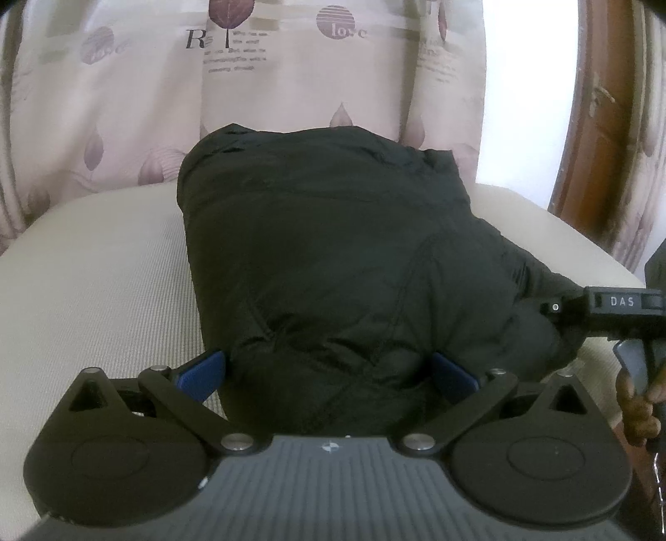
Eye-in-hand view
Question: What's the straight distance from the surface at (267,68) over to the pink leaf-print curtain at pixel (291,75)? I need it in inches. Roughly is fine. (Use skip if it's out of view.)
Answer: About 2 inches.

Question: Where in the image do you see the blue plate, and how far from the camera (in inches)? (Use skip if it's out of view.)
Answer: skip

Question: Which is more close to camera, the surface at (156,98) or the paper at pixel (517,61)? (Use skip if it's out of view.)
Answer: skip

Question: Can you tell how much farther the camera is from the surface at (477,115) than from the cream textured mattress at pixel (96,283)? I need it in inches. Roughly is fine. (Use skip if it's out of view.)
Answer: About 14 inches.

